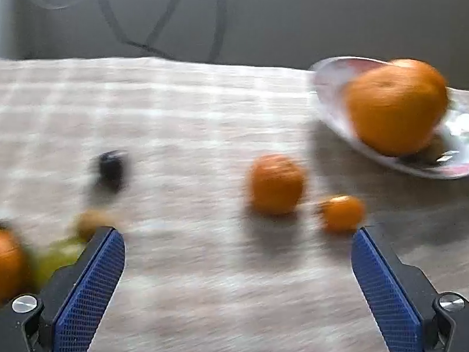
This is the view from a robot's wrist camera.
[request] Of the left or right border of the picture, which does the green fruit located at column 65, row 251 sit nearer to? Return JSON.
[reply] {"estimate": "left"}
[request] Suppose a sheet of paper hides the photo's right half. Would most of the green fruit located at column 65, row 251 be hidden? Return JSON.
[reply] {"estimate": "no"}
